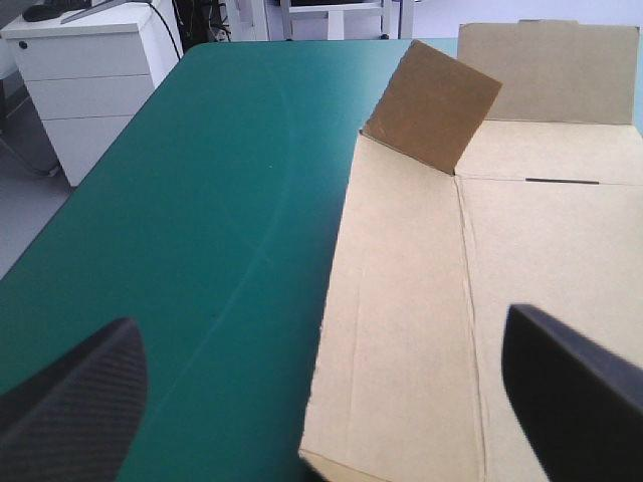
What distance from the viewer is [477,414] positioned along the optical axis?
11.00 inches

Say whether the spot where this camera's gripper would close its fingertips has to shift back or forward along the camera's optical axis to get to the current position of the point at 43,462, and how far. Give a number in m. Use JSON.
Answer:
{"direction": "back", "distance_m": 0.041}

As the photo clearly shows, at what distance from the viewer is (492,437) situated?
270 mm

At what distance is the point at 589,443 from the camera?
3.39 inches

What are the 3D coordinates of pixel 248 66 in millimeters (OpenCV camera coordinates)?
(-93, -202, 674)

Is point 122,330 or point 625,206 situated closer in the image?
point 122,330

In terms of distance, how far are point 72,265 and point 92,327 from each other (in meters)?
0.072

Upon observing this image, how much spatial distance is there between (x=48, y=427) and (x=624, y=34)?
22.86 inches

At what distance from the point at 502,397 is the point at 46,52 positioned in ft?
5.553

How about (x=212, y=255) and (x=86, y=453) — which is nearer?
(x=86, y=453)

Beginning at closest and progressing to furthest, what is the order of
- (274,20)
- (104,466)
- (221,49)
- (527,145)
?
(104,466) → (527,145) → (221,49) → (274,20)

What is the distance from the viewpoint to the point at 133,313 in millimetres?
352

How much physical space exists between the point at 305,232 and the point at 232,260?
6.4cm

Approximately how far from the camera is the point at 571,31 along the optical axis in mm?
501

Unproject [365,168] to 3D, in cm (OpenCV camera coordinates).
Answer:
(4.0, -4.0, 40.9)

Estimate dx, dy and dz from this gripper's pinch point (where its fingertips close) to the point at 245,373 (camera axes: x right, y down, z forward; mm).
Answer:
(-46, 66, 190)

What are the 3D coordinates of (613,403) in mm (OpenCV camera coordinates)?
(46, 29, 79)

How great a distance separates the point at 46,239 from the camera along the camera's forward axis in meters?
0.418

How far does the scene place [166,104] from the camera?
1.961 ft

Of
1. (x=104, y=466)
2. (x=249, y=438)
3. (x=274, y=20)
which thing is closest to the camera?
(x=104, y=466)

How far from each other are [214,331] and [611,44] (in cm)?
46.8

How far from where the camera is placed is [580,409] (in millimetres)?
89

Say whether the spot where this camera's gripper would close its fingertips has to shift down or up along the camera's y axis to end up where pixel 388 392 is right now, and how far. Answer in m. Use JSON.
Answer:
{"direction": "down", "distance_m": 0.065}

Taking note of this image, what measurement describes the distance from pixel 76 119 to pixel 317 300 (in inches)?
64.39

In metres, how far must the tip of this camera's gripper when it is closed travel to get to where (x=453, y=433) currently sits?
0.187

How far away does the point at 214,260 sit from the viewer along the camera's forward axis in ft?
1.274

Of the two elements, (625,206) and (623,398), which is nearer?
(623,398)
